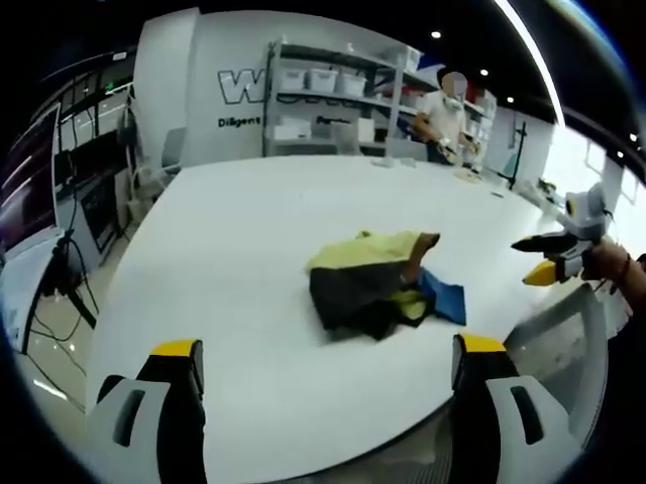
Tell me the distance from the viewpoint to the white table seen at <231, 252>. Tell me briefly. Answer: The distance between the lens and the white table seen at <231, 252> is 37.2 cm.
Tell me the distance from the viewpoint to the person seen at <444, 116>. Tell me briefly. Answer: The distance between the lens and the person seen at <444, 116> is 136.4 cm.
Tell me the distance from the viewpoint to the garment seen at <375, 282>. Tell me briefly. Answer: The distance between the lens and the garment seen at <375, 282> is 26.3 cm.
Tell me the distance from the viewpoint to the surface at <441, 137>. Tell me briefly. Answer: The distance between the lens and the surface at <441, 137> is 139.6 cm.
